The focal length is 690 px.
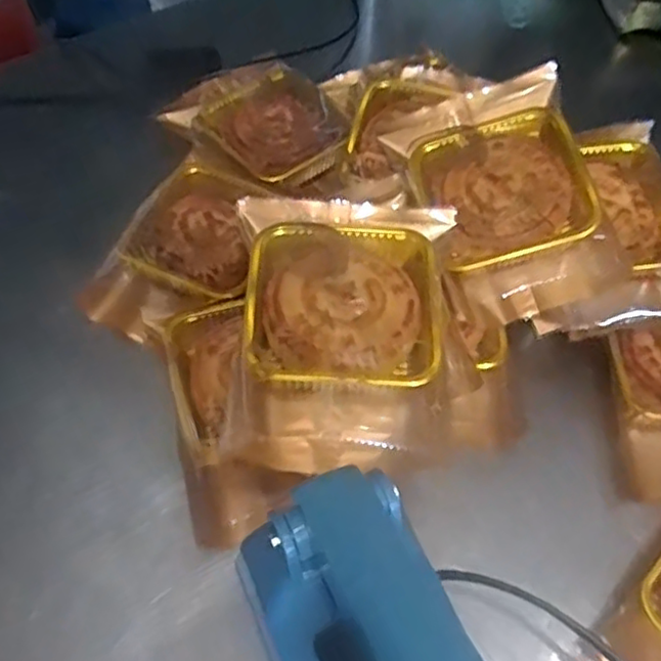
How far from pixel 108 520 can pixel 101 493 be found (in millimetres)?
14

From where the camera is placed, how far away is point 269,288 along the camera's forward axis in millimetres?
323

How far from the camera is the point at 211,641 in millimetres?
318

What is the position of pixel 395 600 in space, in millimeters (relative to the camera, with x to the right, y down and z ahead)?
(23, 97, 250)

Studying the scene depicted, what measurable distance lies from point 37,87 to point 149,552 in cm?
36.1

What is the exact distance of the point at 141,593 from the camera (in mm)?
328

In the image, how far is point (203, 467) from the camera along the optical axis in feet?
1.059

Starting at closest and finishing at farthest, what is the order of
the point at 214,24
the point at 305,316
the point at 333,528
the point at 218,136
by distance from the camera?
1. the point at 333,528
2. the point at 305,316
3. the point at 218,136
4. the point at 214,24

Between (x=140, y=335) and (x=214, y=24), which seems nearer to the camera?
(x=140, y=335)

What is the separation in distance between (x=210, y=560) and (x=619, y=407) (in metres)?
0.232

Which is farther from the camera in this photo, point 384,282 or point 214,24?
point 214,24

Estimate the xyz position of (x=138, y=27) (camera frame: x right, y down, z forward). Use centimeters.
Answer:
(-15.8, -25.1, 57.3)

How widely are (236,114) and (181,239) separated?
0.122 m

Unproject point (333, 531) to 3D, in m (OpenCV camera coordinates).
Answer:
(0.001, 0.071, 0.244)

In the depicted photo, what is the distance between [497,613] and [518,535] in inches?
2.07

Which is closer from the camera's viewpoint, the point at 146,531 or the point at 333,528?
the point at 333,528

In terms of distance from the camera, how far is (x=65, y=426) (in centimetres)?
38.2

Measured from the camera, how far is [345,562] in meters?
0.246

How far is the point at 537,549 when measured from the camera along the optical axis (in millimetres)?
373

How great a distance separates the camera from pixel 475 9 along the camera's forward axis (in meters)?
0.632

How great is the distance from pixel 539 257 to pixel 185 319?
0.199 meters

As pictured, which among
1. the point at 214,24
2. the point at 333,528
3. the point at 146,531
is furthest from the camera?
the point at 214,24

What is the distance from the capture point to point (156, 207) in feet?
1.392
